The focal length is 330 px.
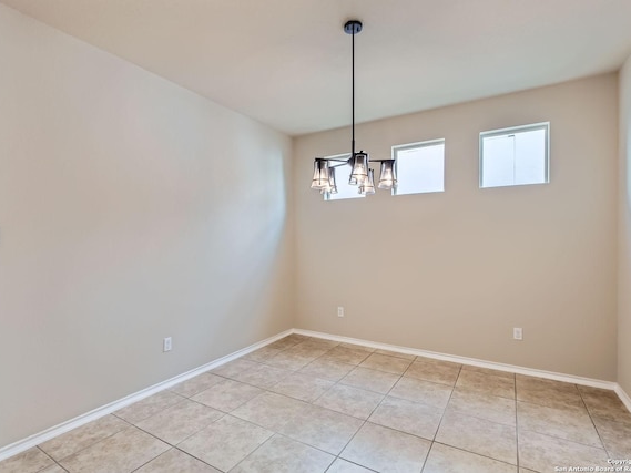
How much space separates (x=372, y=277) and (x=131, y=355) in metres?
2.64

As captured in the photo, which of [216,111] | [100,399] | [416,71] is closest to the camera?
[100,399]

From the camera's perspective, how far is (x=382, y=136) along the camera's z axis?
12.9 ft

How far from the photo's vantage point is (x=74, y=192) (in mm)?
2209

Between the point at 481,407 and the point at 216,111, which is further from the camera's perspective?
the point at 216,111

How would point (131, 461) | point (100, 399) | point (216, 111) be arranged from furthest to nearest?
point (216, 111) > point (100, 399) > point (131, 461)

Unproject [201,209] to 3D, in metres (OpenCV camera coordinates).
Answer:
(-1.13, -0.26, 3.17)

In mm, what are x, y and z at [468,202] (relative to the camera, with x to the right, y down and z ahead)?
(1578, -355, 3436)

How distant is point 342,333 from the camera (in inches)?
166

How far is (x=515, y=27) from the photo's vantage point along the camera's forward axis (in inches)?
87.1

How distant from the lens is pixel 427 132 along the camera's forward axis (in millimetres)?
3653

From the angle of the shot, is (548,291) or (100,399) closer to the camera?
(100,399)

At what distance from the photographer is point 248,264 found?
12.4 feet

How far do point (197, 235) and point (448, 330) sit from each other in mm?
2793

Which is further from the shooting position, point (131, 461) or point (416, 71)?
point (416, 71)

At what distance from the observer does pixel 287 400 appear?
2.62m

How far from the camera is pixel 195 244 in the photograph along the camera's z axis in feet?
10.2

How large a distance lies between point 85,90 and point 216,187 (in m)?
1.36

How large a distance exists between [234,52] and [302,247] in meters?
2.62

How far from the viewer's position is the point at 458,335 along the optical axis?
3.49 m

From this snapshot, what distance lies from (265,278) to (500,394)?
2.63 m

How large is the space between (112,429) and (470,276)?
3.37 m

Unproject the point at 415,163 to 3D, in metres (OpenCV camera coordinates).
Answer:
(1.14, -0.84, 3.78)
